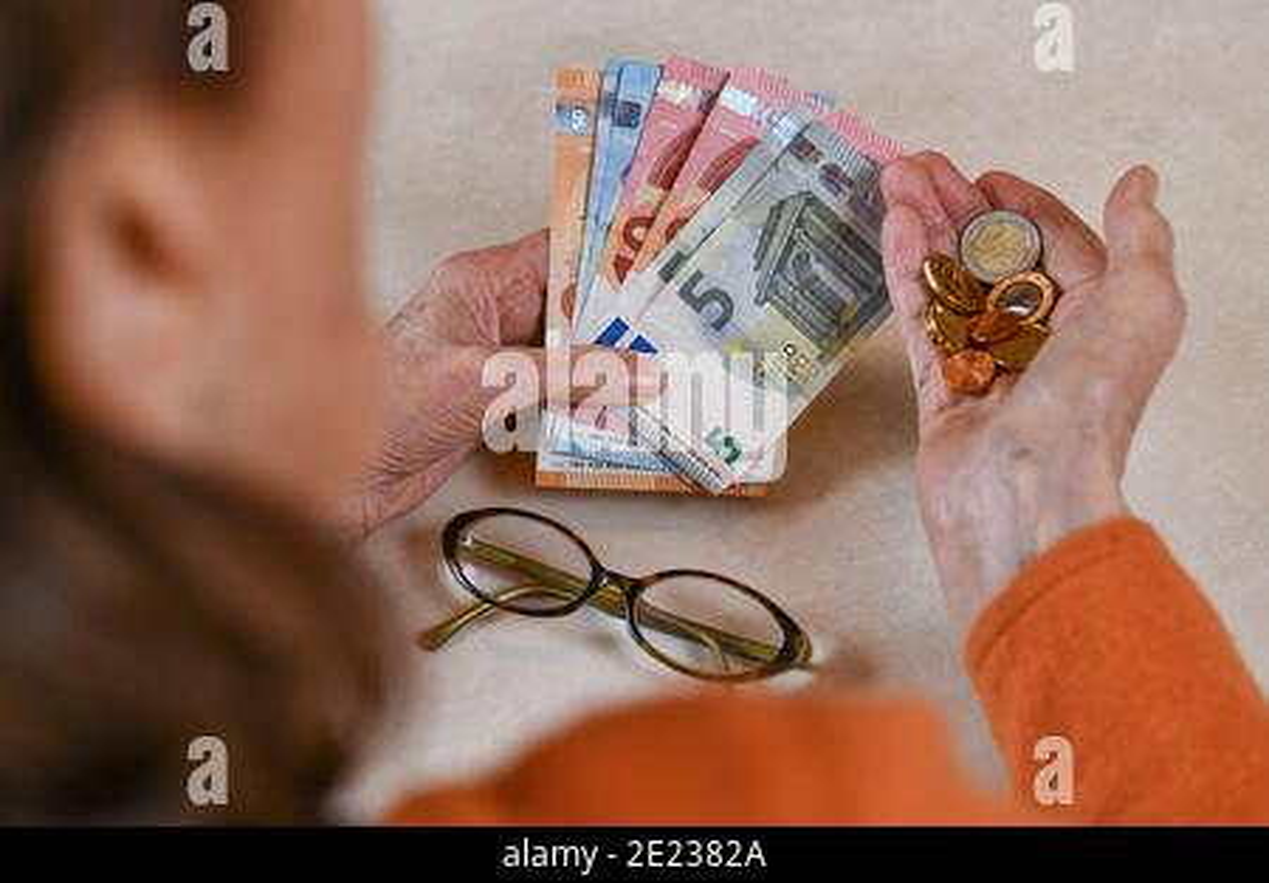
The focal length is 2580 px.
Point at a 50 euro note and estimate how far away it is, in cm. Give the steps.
Pixel: (565, 300)
Edge pixels: (565, 69), (599, 486)
Apparent span = sqrt((599 - 565)^2 + (486 - 69)^2) = 418 px
Physical span: about 13.4 cm
Distance from the camera = focal length * physical span / apparent span = 2580 * 13.4 / 418 = 82.7 cm
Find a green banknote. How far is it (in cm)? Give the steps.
Pixel: (768, 308)
Edge pixels: (678, 469), (858, 134)
Apparent span = sqrt((858 - 678)^2 + (469 - 134)^2) = 380 px
Physical span: about 12.0 cm
Distance from the camera = focal length * physical span / apparent span = 2580 * 12.0 / 380 = 81.5 cm
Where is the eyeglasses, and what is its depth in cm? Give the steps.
Pixel: (647, 605)
Edge pixels: (444, 548), (810, 653)
Apparent span = sqrt((810 - 444)^2 + (653 - 548)^2) = 381 px
Physical span: about 11.6 cm
Distance from the camera = focal length * physical span / apparent span = 2580 * 11.6 / 381 = 78.6 cm
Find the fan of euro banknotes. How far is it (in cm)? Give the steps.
Pixel: (706, 266)
Edge pixels: (672, 492), (740, 69)
Apparent span = sqrt((740 - 672)^2 + (492 - 69)^2) = 428 px
Physical span: about 13.6 cm
Distance from the camera = focal length * physical span / apparent span = 2580 * 13.6 / 428 = 82.0 cm
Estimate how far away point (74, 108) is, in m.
0.501
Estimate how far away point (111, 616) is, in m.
0.526
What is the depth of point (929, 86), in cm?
88.3
